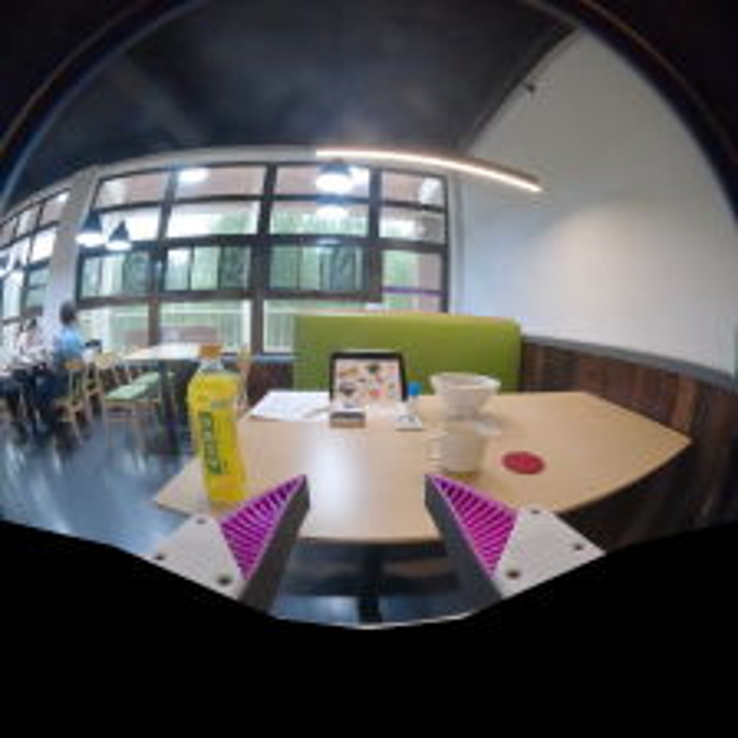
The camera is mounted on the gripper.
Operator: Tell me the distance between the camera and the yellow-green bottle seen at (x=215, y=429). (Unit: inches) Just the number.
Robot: 12.8
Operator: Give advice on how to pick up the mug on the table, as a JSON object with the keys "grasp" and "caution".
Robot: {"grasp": "Grip the handle or close gently around the body", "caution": "Keep it upright in case there is liquid inside"}
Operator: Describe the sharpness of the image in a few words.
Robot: Soft and slightly blurry, low resolution
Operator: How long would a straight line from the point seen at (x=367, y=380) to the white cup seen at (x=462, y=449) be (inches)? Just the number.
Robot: 20.9
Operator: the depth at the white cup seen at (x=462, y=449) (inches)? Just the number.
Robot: 17.9
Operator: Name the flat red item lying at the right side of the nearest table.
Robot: A round coaster
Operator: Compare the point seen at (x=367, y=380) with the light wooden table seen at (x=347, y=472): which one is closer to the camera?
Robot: light wooden table
